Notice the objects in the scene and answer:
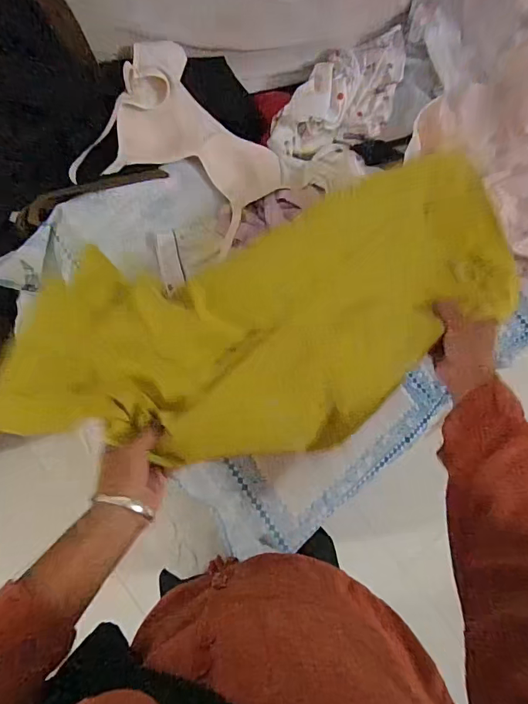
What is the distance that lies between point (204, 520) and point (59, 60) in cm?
69.7

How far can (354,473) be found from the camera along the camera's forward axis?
578 millimetres

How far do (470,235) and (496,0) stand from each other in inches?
21.11

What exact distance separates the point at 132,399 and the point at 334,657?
0.281m

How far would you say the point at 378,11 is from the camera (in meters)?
0.789

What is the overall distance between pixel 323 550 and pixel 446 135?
0.823 meters

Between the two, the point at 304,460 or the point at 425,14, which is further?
the point at 425,14

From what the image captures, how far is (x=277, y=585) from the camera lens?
39.6 cm

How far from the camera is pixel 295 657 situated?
26.8 cm

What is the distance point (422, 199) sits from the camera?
55.5cm

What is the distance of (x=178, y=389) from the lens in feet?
1.459

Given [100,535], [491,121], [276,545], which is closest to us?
[100,535]

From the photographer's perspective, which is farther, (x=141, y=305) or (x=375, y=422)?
(x=375, y=422)

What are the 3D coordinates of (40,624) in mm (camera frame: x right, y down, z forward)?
(-169, 205, 322)

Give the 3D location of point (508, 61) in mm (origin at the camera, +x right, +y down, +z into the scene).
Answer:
(425, -506, 750)

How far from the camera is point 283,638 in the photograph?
29.2cm

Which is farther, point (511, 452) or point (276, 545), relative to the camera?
point (276, 545)

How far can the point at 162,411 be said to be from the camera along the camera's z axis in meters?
0.435

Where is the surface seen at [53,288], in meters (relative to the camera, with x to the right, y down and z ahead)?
(-0.234, -0.071, 0.469)

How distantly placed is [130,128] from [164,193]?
11.2 centimetres

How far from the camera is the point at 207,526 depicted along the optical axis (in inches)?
24.60

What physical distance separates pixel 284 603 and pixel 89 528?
0.574 ft

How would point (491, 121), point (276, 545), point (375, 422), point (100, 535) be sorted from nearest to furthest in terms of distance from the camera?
point (100, 535) < point (276, 545) < point (375, 422) < point (491, 121)
